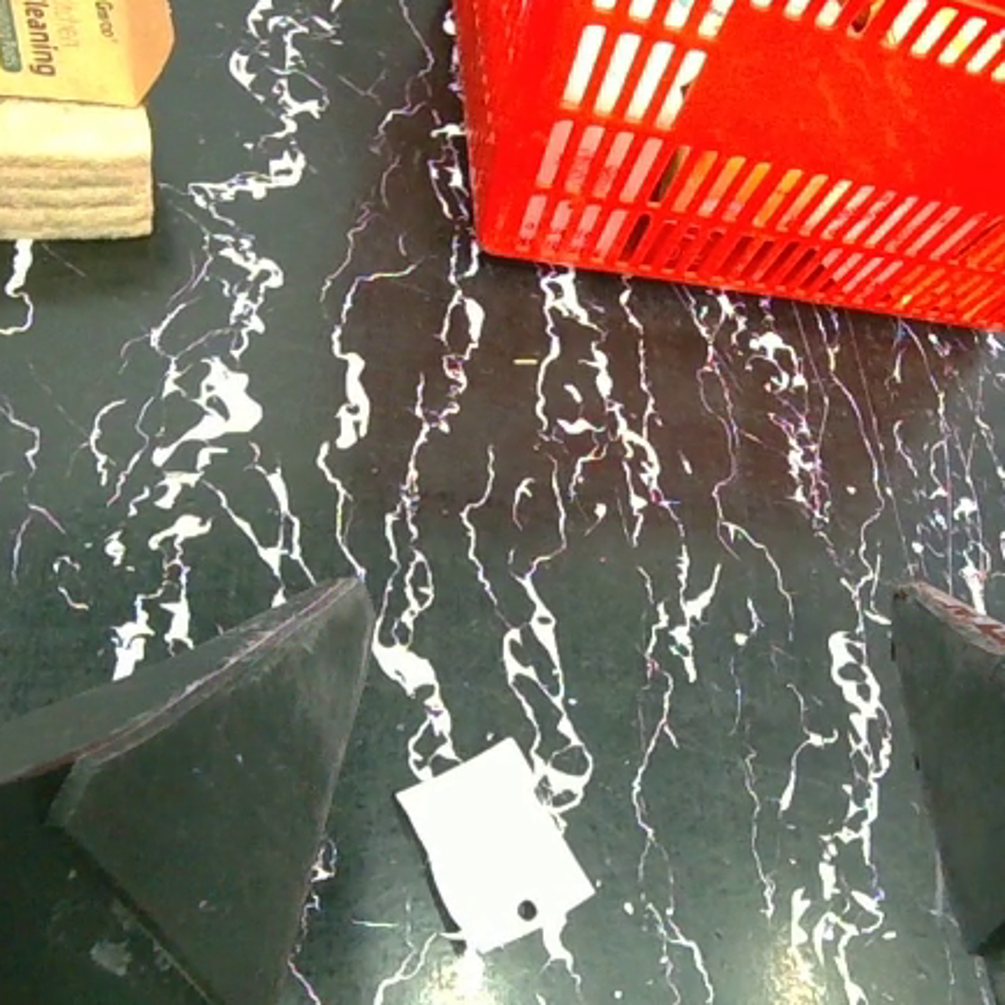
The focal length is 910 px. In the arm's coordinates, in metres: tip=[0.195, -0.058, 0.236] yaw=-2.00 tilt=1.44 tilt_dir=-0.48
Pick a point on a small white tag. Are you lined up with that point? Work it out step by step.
Small white tag: at (507, 876)
Where the gripper would land if lowered vertically: (398, 843)
Error right in the picture ~ 0.042 m
Error up in the picture ~ -0.009 m
Picture right, in the arm's axes = (cos(yaw), sin(yaw)) = (cos(-2.00), sin(-2.00)) = (-0.416, -0.909)
Picture up, in the arm's axes = (-sin(yaw), cos(yaw)) = (0.909, -0.416)
Move = error right * picture right + error up * picture up = 0.042 * (-0.416, -0.909) + (-0.009) * (0.909, -0.416) = (-0.026, -0.034) m
New position = tip + move = (0.195, -0.058) + (-0.026, -0.034) = (0.169, -0.092) m
Distance to move = sqrt((-0.026)**2 + (-0.034)**2) = 0.043 m
Lined up (within 0.02 m)? 0.043 >= 0.02, so no
